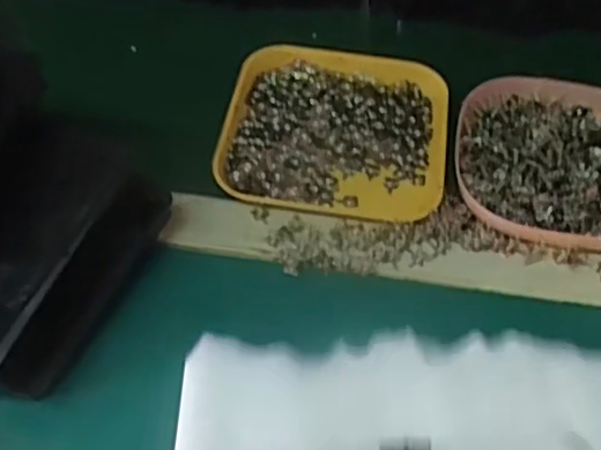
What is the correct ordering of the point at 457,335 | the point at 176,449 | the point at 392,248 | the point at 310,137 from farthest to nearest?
the point at 310,137, the point at 392,248, the point at 457,335, the point at 176,449

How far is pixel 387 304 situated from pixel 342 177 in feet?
0.342

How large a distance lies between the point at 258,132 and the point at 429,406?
0.220 m

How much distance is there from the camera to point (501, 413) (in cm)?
35.9

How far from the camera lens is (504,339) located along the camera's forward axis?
39.2cm

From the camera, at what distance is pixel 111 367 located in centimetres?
38.1

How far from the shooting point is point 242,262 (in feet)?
1.399

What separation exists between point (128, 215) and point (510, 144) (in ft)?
0.782

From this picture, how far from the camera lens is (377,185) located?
1.552ft

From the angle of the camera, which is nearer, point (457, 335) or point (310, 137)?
point (457, 335)

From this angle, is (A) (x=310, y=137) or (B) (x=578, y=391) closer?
(B) (x=578, y=391)

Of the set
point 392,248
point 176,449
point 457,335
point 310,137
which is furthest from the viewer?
point 310,137

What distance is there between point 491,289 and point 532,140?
10.2 cm

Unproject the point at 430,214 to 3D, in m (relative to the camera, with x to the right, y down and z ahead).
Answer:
(0.079, -0.007, 0.441)

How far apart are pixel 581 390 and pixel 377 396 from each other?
0.349ft

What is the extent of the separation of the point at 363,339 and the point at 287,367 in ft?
0.144

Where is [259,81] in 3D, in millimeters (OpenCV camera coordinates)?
(-29, -102, 519)

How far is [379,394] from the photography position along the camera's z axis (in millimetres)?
367

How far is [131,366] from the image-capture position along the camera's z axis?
0.381m

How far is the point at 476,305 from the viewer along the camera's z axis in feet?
1.352

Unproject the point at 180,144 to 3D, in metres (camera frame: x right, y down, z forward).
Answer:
(-0.081, -0.055, 0.502)

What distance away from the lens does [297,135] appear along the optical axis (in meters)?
0.492

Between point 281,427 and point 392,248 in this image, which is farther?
point 392,248
